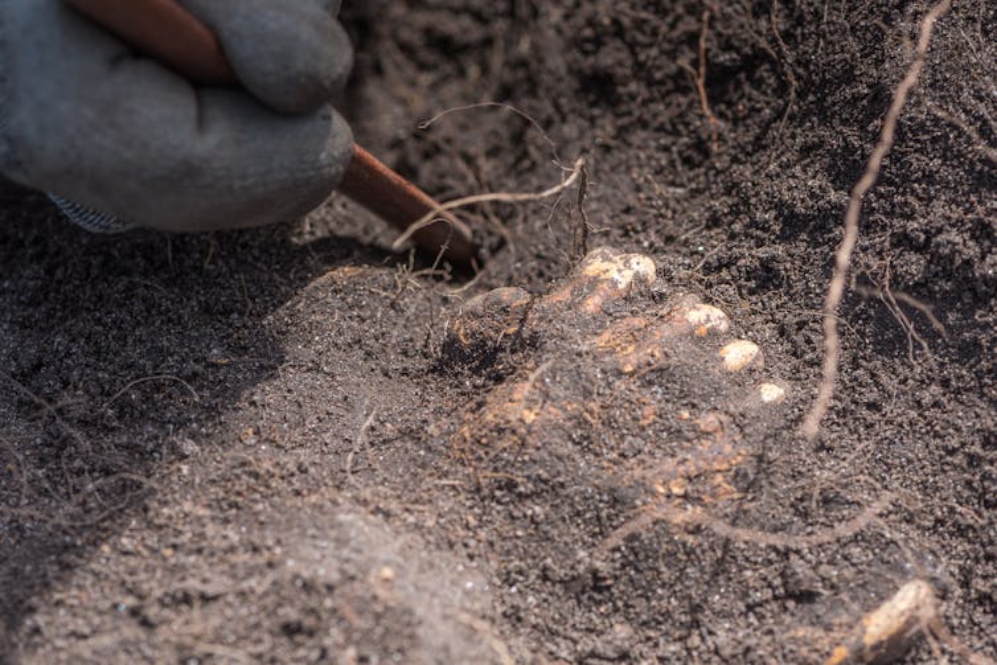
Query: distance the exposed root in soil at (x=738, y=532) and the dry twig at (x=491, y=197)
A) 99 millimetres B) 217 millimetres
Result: A) 99 millimetres
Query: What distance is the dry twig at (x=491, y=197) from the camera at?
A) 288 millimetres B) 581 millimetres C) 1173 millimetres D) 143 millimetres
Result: A) 288 millimetres
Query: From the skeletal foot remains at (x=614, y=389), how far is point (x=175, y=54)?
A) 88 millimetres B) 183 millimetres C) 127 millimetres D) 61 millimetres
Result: C) 127 millimetres
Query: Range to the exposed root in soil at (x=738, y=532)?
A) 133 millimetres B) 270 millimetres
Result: B) 270 millimetres
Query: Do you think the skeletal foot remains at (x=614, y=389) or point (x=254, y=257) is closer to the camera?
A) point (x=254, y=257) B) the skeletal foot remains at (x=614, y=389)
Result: B) the skeletal foot remains at (x=614, y=389)
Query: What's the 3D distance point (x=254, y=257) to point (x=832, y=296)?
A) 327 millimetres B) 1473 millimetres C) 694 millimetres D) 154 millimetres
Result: D) 154 millimetres
